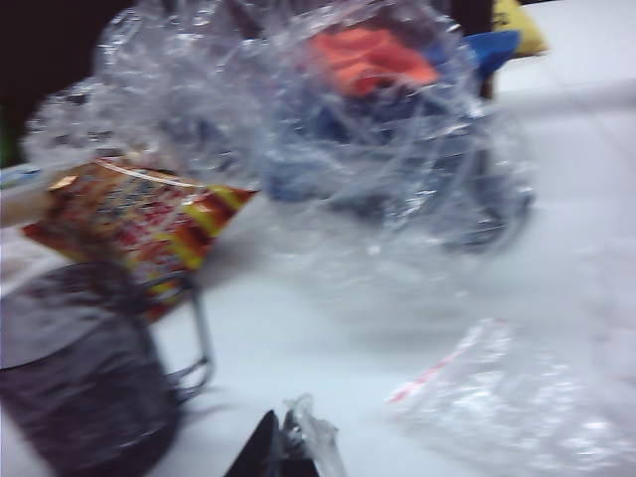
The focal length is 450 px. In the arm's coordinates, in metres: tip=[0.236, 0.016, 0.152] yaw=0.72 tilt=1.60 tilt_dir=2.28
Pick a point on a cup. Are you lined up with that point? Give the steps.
Cup: pixel (85, 383)
Spot straight below the gripper: below the picture
Error right in the picture: about -0.107 m
Error up in the picture: about 0.075 m
Picture right, in the arm's axes = (cos(yaw), sin(yaw)) = (cos(0.72), sin(0.72)) = (0.752, 0.659)
Picture up, in the arm's axes = (-sin(yaw), cos(yaw)) = (-0.659, 0.752)
Move = error right * picture right + error up * picture up = -0.107 * (0.752, 0.659) + 0.075 * (-0.659, 0.752) = (-0.130, -0.014) m
New position = tip + move = (0.236, 0.016) + (-0.130, -0.014) = (0.106, 0.002) m
Length of the move = sqrt((-0.130)^2 + (-0.014)^2) = 0.131 m
Lined up (within 0.02 m)? 0.131 >= 0.02, so no
